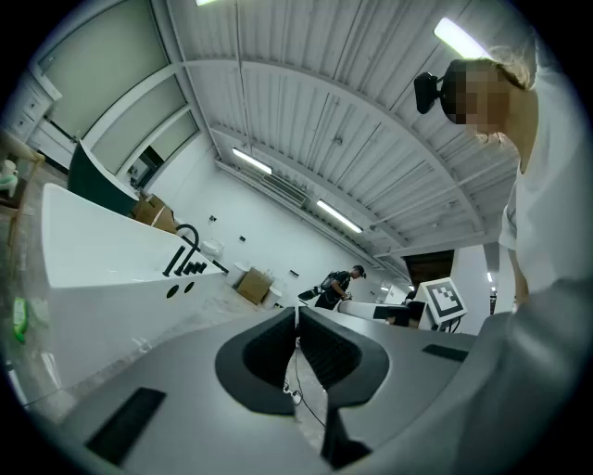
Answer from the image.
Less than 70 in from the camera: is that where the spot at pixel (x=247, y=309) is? Nope.
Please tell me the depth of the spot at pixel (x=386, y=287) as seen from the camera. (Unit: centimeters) 416.3 cm, roughly.
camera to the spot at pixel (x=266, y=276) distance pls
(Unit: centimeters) 298.5 cm from the camera.
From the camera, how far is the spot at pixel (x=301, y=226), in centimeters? Roughly 420.6 cm from the viewpoint.
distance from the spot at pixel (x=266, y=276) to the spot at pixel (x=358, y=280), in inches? That's roughly 114.3 in.
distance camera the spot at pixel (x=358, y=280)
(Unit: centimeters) Depth: 411.5 cm.
